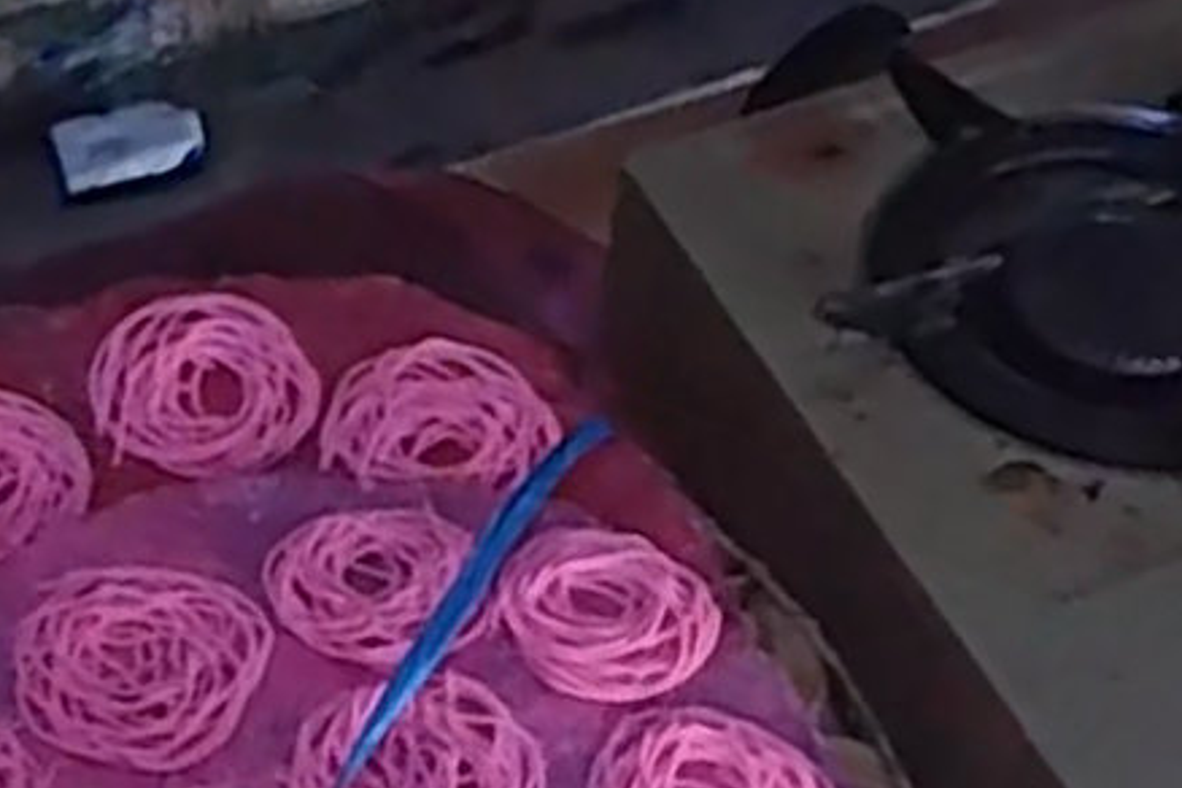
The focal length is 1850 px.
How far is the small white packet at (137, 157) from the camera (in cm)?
101.0
